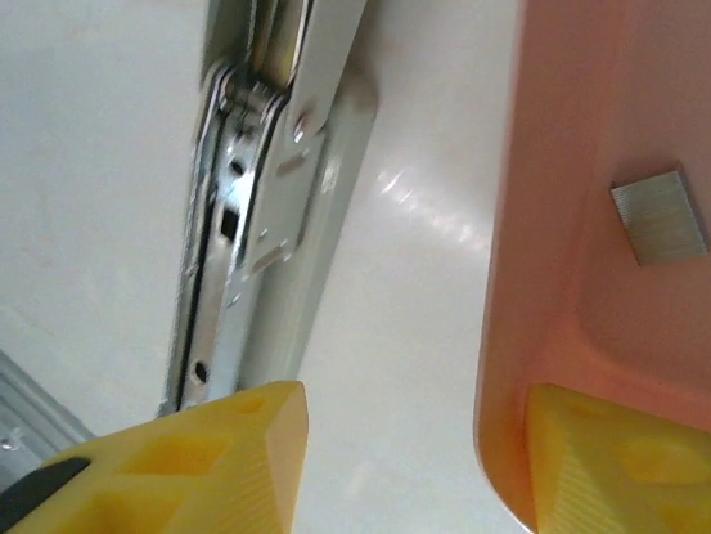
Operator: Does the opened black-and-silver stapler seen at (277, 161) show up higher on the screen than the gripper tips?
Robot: yes
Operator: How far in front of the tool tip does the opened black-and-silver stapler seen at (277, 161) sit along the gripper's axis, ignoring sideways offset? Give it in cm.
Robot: 2.8 cm
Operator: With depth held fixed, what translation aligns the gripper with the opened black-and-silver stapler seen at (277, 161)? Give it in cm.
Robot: left by 2.8 cm; up by 3.8 cm
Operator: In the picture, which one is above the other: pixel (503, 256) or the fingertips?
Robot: pixel (503, 256)
